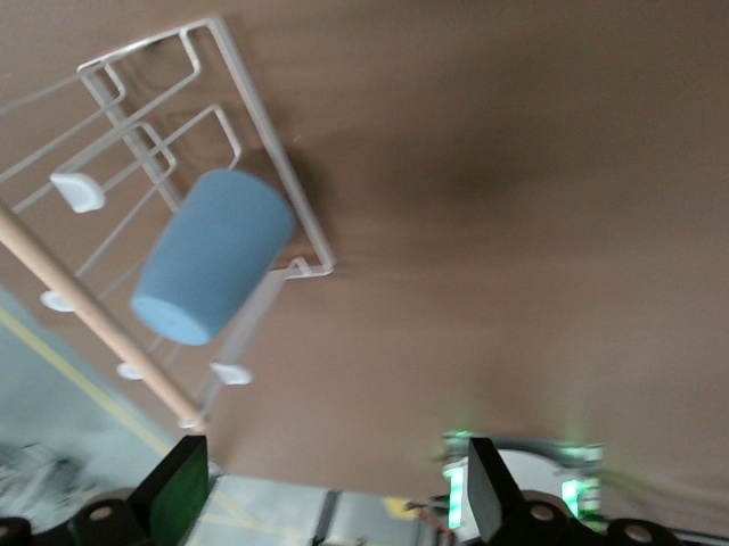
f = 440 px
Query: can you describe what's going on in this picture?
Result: a blue cup-shaped object is lying on its side on a white wire rack with a wooden bar, all on a plain brown surface. dark gripper parts show along the bottom edge, and there's a device with glowing green lights near the lower right. the picture is a bit blurry.
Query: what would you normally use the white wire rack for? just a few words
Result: holding or drying dishes
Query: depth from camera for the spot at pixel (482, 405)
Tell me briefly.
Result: The depth of the spot at pixel (482, 405) is 0.534 m.
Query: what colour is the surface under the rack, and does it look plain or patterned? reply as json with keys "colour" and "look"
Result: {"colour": "brown", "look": "plain"}
